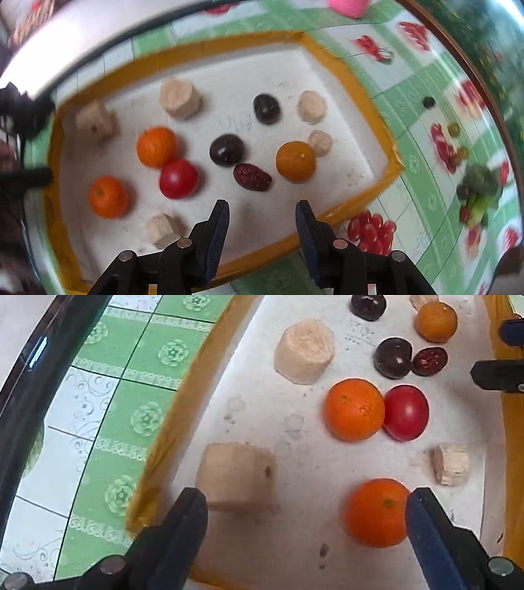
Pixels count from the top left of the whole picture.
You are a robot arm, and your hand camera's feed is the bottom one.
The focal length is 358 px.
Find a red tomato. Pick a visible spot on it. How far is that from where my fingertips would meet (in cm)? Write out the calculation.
Where the fingertips would meet: at (303, 492), depth ≈ 13.1 cm
Red tomato: at (407, 412), depth ≈ 19.8 cm
Ahead = object depth − fingertip depth = 19.8 − 13.1 = 6.7 cm
Right of the fingertips ≈ 5.9 cm
Down from the fingertips ≈ -2.7 cm
Straight-line distance = √(ahead² + right² + down²) = √(6.7² + 5.9² + (-2.7)²) = 9.3 cm
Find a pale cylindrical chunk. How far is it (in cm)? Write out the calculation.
Location: (238, 477)
Edge pixels: (196, 472), (276, 483)
Apparent size = √((276 − 196)² + (483 − 472)²) = 81 px
True size ≈ 3.7 cm
Distance = focal length × true size / apparent size = 358 × 3.7 / 81 = 16.4 cm
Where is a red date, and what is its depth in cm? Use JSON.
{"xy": [428, 361], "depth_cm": 23.4}
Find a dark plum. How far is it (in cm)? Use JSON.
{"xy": [392, 358], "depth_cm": 22.7}
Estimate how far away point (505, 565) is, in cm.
6.8
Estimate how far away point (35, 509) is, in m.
0.153
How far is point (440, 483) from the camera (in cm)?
19.9
